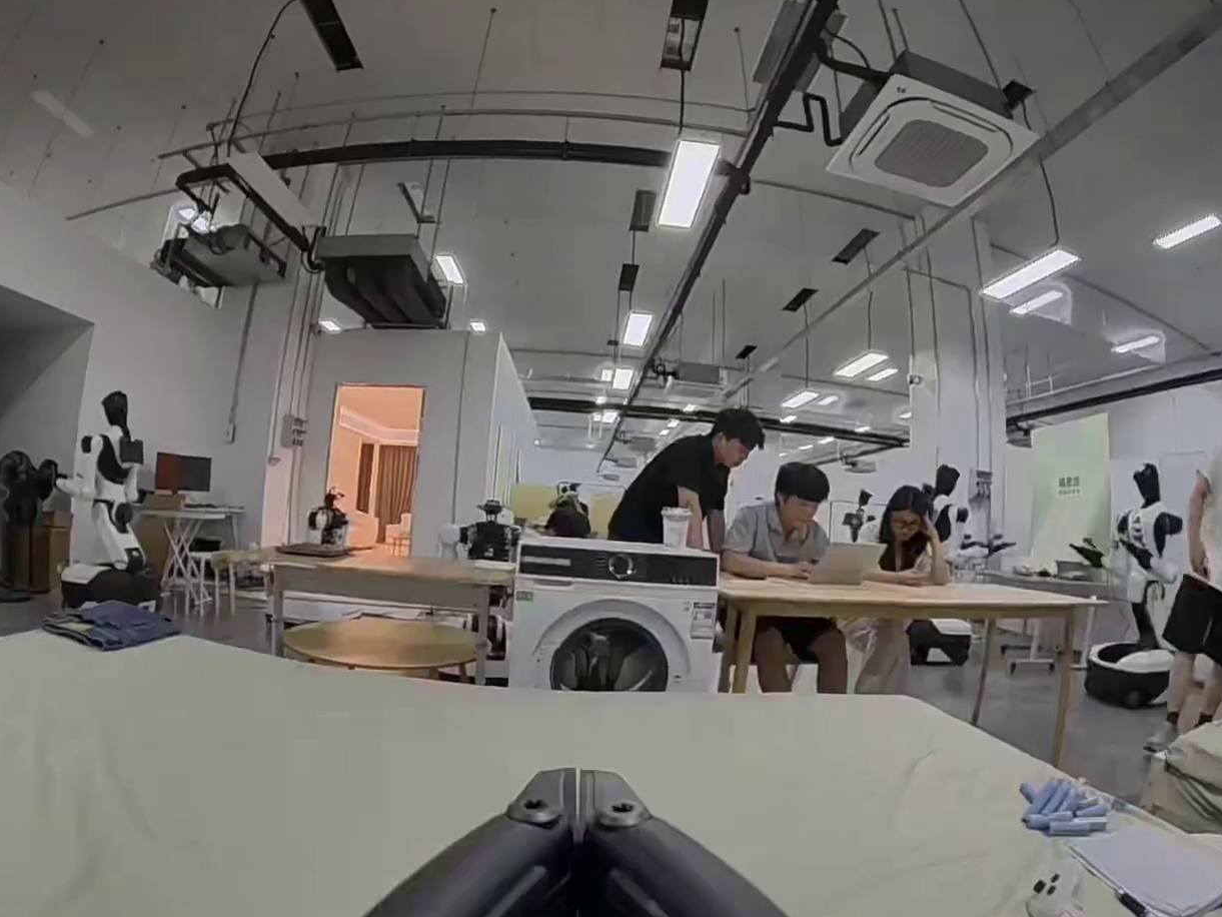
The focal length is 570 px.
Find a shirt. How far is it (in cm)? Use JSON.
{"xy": [691, 464], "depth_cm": 238.0}
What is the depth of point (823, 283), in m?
8.511
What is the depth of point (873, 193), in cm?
579.0
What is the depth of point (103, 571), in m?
2.904
